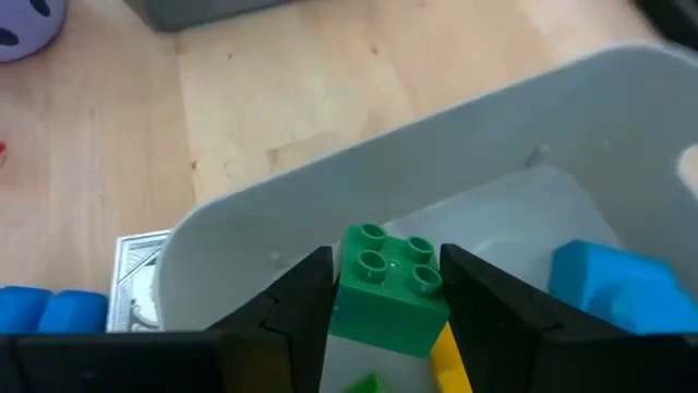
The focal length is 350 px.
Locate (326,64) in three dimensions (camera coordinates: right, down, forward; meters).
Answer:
(-0.016, -0.088, 0.233)

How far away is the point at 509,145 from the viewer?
0.16 m

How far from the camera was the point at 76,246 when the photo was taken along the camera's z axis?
0.672ft

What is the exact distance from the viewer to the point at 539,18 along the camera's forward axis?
0.749 feet

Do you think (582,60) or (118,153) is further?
(118,153)

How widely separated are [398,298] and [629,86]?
0.396 feet

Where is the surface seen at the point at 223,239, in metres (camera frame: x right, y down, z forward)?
(-0.047, 0.015, 0.131)

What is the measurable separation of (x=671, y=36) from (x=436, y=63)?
13.7 cm

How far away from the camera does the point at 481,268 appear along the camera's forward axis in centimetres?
8.6

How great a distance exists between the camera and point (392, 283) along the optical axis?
0.317 feet

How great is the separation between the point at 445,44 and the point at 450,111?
0.13 m

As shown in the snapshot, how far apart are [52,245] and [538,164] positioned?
11.05 inches

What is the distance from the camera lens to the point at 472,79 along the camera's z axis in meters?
0.22

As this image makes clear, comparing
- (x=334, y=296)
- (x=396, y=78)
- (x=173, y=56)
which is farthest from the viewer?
(x=173, y=56)

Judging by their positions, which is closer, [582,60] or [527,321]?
[527,321]

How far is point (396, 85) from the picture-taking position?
221mm

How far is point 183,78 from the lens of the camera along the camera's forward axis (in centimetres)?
24.1

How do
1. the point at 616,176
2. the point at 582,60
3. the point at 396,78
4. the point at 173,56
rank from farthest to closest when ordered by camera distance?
1. the point at 173,56
2. the point at 396,78
3. the point at 616,176
4. the point at 582,60

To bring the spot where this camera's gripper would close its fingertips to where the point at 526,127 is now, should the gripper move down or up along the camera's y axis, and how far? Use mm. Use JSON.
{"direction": "up", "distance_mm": 49}

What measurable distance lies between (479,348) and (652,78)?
119 mm

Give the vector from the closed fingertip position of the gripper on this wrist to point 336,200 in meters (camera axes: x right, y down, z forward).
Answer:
(-0.016, -0.018, 0.036)

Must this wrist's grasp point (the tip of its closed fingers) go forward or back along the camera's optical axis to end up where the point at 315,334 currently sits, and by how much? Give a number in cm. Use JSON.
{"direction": "back", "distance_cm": 3.0}

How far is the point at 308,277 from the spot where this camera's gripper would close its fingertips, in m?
0.04

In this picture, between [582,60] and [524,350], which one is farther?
[582,60]

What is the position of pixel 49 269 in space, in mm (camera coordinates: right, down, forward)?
(-174, 41, 202)

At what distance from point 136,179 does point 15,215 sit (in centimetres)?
7.9

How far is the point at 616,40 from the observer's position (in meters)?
0.22
